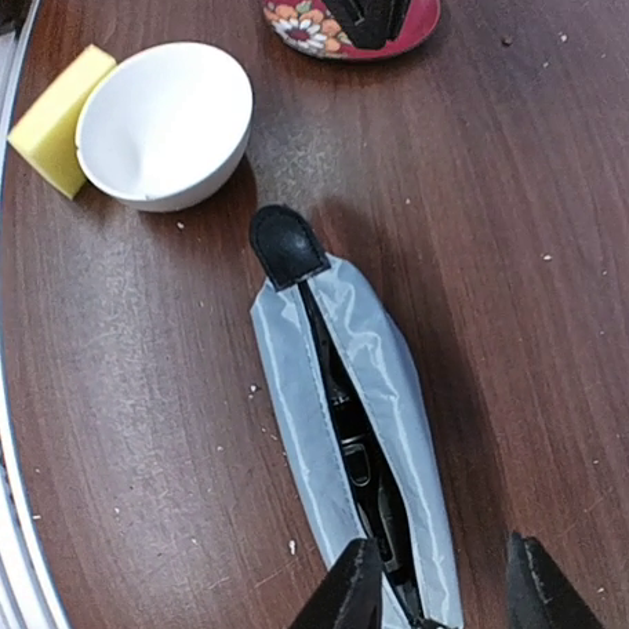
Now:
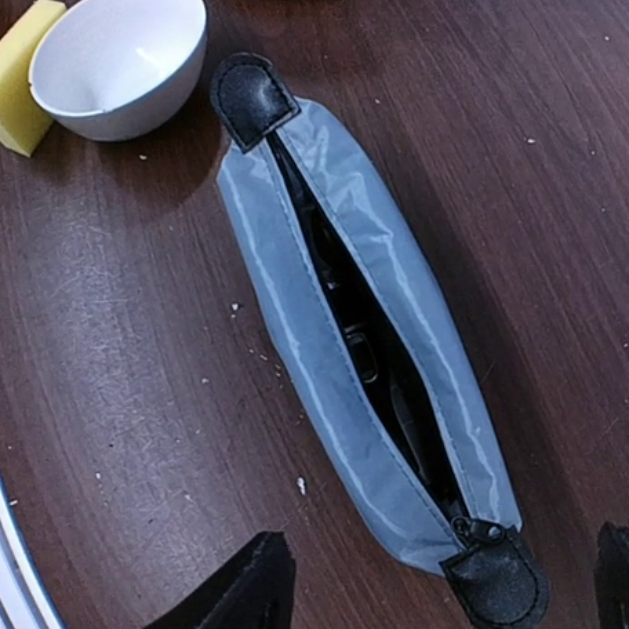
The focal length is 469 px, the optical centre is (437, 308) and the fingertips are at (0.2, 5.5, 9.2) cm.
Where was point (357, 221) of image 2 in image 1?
[371, 376]
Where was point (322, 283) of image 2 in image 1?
[332, 413]
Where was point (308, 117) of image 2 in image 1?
[337, 274]
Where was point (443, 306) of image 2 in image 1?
[431, 457]
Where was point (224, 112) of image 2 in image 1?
[260, 251]
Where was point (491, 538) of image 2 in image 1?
out of view
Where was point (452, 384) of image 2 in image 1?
[427, 522]
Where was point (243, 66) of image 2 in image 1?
[281, 216]
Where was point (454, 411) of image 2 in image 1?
[425, 541]
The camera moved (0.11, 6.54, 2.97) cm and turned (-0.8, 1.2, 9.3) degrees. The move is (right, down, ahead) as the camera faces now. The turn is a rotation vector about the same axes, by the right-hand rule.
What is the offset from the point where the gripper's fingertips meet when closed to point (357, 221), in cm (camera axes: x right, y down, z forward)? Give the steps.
Match in image 1: (371, 376)
Lens distortion: small
Without the rotation = (371, 376) rotated by (0.8, -1.2, -9.3) degrees = (372, 380)
Shift in y = 380 − 221 = 159 px
Pixels from centre = 380 − 308 = 72 px
Depth = (focal length × move down − pixels from centre × move ahead) ÷ shift = (469 × 6.54 − 72 × 2.97) ÷ 159 = (3067.26 − 213.84) ÷ 159 = 2853.42 ÷ 159 = 17.9 cm
Right of the camera = (x − centre x) × depth ÷ focal length = (357 − 437) × 17.9 ÷ 469 = -3.1 cm
Down from the camera = (y − centre y) × depth ÷ focal length = (221 − 308) × 17.9 ÷ 469 = -3.3 cm
From the fingertips = (right, down, depth) − fingertips = (-3.1, -3.3, 17.9) − (0.2, 5.5, 9.2) = (-3.3, -8.8, 8.7) cm
Is that point where the fingertips would close? no
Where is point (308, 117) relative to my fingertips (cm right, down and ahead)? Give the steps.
Match in image 1: (337, 274)
Lens distortion: too large to triangulate
Depth ≈ 17.1 cm
Right of the camera ≈ -5.1 cm
Down from the camera ≈ -7.6 cm
From the fingertips = (right, down, depth) − fingertips = (-5.1, -7.6, 17.1) − (0.2, 5.5, 9.2) = (-5.3, -13.1, 7.9) cm
Is that point where the fingertips would close? no
